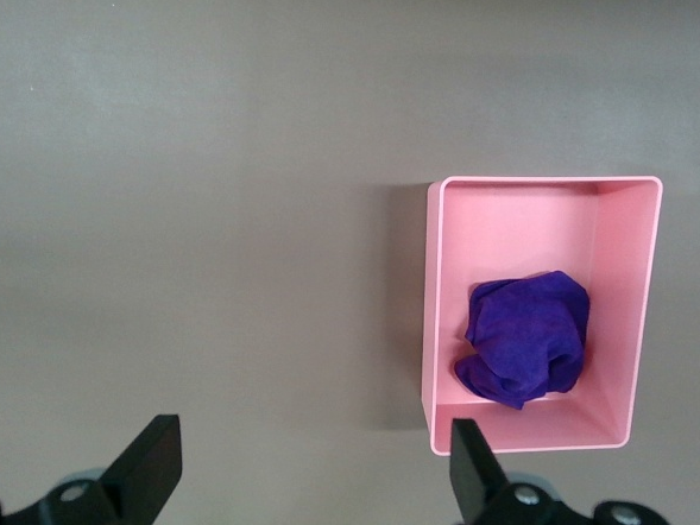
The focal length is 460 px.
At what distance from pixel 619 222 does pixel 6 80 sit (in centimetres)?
73.7

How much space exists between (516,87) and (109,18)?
0.479m

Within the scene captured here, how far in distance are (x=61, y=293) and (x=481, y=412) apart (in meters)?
0.565

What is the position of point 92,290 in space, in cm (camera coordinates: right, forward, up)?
(-32.4, 57.5, -3.5)

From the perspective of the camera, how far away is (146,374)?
0.602m

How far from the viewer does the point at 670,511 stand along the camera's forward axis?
2.271ft

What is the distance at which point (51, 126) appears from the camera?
1.751 feet

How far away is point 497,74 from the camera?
0.549 meters

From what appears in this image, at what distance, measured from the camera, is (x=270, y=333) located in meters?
0.599

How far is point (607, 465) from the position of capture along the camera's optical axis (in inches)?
26.39

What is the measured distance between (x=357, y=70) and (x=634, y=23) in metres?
0.339

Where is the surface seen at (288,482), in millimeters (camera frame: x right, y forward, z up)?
(-87, 647, -311)

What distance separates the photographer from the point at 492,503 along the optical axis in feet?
0.343

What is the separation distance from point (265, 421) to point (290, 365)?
8.9 centimetres

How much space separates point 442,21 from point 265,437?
1.893 feet

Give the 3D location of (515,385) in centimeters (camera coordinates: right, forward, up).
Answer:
(20.7, 57.3, -15.4)

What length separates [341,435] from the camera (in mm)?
637

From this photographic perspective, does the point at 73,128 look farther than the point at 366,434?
No

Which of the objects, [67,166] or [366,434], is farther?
[366,434]

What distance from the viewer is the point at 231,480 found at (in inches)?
25.27

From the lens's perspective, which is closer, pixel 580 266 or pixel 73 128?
pixel 73 128
